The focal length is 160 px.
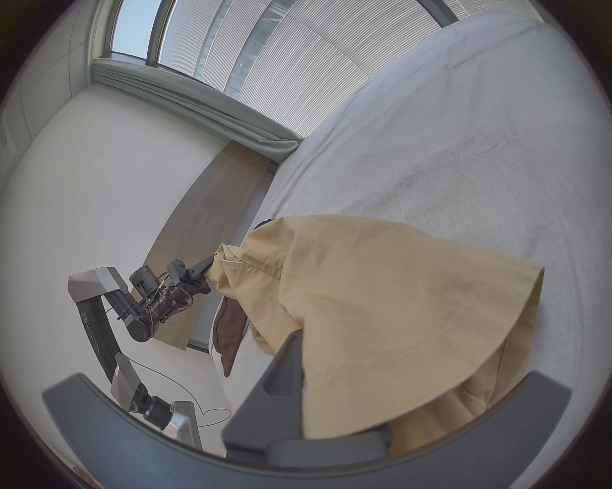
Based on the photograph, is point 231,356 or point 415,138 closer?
point 415,138

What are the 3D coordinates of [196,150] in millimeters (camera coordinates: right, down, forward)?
(-846, -733, 1029)

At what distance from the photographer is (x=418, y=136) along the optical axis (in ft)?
0.651

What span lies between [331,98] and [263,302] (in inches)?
49.89

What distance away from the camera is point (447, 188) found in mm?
137

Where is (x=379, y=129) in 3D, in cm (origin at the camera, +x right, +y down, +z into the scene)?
(16.5, -25.8, 30.5)

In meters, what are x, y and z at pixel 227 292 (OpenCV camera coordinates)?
(-0.145, 0.088, 0.284)

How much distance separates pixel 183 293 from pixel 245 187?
100.2 centimetres

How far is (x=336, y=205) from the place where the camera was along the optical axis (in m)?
0.311

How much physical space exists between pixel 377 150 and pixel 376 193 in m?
0.118

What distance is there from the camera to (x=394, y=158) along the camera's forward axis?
22.8 cm

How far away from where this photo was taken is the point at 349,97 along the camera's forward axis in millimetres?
715

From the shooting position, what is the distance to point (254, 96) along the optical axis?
35.90 inches

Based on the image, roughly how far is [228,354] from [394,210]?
0.554 m

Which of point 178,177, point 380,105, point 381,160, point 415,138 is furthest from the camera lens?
point 178,177

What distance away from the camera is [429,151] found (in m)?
0.171

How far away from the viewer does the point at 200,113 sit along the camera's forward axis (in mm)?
904

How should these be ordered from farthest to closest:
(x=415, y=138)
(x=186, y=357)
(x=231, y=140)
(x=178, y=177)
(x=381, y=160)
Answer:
(x=231, y=140)
(x=178, y=177)
(x=186, y=357)
(x=381, y=160)
(x=415, y=138)

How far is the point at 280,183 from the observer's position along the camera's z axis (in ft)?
2.901

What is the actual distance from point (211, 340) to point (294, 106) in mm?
1530

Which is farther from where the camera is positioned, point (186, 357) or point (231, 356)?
point (186, 357)

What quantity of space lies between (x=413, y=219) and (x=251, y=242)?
0.705ft

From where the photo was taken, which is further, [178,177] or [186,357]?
[178,177]
